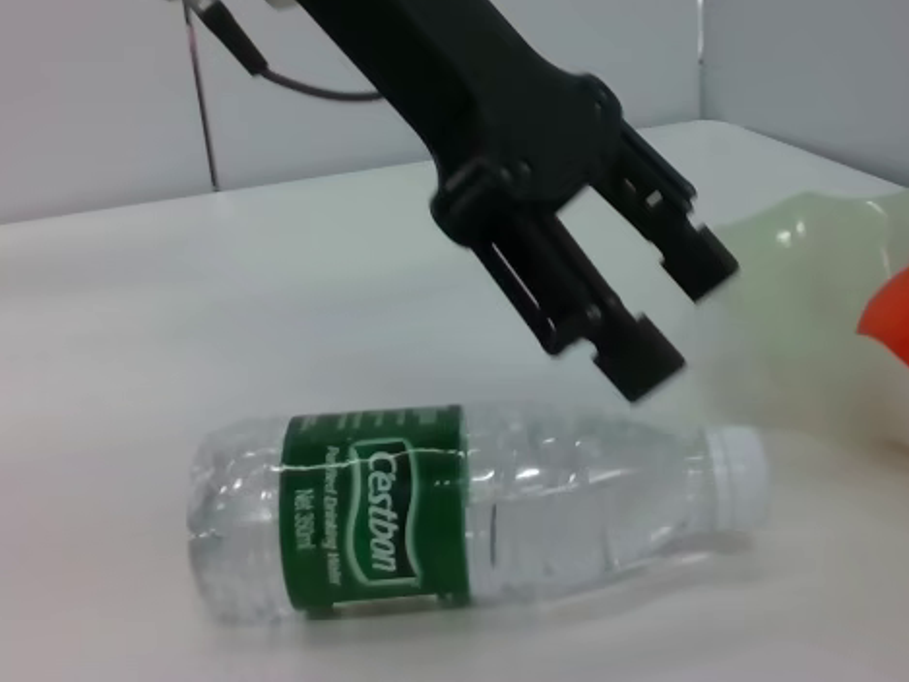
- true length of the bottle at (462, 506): 176 millimeters.
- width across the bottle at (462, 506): 59 millimeters.
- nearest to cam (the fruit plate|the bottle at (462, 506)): The bottle.
